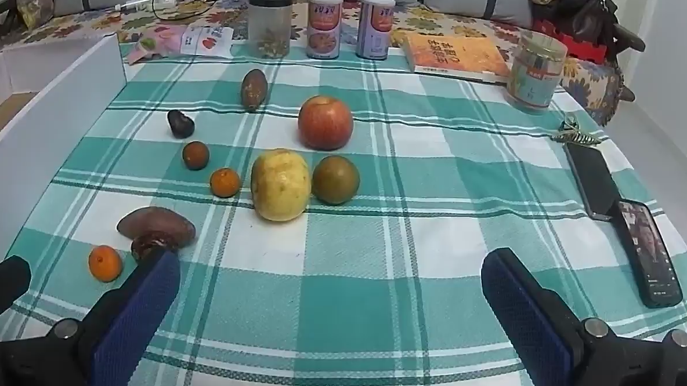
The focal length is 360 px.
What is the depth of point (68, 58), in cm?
50.7
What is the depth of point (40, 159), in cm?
33.3
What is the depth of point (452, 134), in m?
0.48
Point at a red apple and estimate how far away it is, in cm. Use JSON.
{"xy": [324, 119], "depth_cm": 41.6}
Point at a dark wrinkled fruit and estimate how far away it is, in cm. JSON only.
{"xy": [253, 90], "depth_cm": 50.1}
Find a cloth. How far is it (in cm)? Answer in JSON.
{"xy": [331, 352], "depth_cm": 24.0}
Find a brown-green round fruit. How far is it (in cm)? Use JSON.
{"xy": [334, 184], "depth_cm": 35.1}
